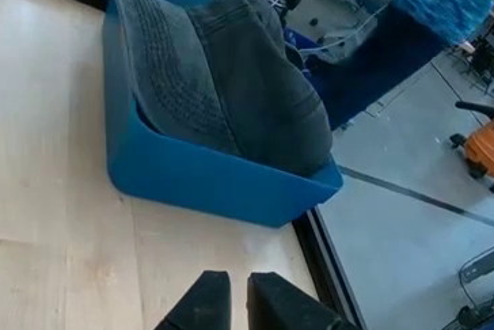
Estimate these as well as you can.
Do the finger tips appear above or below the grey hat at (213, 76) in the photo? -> below
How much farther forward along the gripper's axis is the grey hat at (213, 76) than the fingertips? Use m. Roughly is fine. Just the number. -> 0.30
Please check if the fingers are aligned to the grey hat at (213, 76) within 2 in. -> yep
